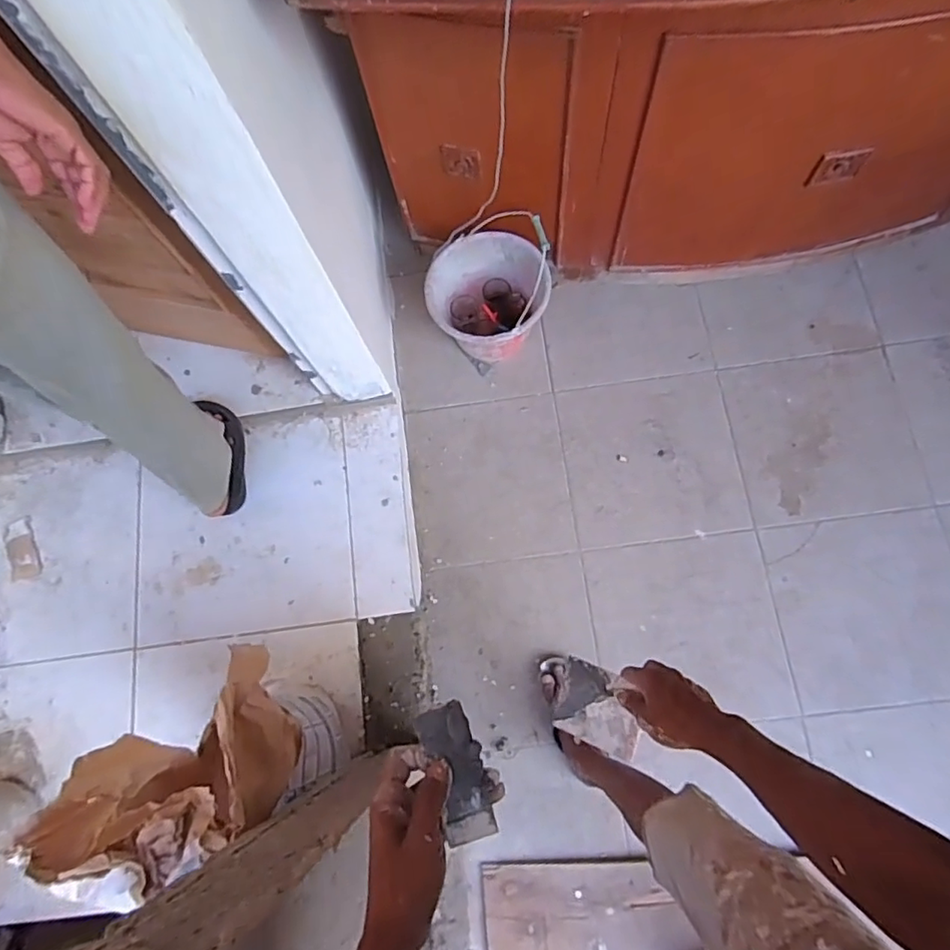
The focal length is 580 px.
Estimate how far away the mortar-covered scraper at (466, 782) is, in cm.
46.2
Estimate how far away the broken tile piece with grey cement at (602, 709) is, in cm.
69.8
